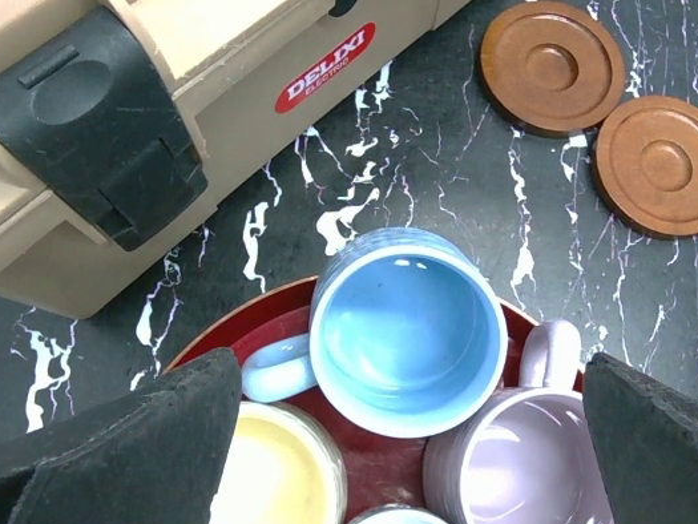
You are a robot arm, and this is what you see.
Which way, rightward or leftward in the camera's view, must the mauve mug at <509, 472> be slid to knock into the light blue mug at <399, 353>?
Leftward.
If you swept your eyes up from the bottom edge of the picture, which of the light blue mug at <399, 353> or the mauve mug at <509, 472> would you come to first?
The mauve mug.
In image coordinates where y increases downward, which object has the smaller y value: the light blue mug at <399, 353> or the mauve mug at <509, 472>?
The light blue mug.
